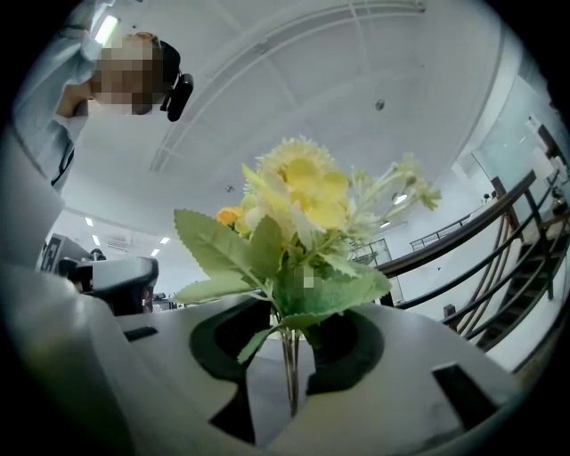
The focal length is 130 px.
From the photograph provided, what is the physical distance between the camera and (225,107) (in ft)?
5.436

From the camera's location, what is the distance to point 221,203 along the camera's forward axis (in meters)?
3.594

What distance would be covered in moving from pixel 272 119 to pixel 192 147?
5.276 ft

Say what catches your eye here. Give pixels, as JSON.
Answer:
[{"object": "stems", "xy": [290, 375]}]

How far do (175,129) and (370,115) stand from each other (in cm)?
377.7

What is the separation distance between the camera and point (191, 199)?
9.940 ft

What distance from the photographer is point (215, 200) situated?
3.431 metres

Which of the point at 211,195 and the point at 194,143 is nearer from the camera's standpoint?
the point at 194,143

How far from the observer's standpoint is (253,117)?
195.3 cm

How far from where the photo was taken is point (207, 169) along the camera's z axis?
2648 mm

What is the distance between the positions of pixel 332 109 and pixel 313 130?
0.583m

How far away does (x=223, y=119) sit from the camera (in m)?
1.845

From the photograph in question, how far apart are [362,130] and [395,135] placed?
3.769 feet

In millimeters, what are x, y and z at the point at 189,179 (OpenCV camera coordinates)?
(-2274, -1058, 2641)

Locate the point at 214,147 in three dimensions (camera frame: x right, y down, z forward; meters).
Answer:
(-1.436, -1.535, 2.253)

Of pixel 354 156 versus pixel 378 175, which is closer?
pixel 354 156

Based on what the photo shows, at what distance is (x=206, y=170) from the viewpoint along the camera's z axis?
2661 mm

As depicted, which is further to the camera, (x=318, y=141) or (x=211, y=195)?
(x=211, y=195)
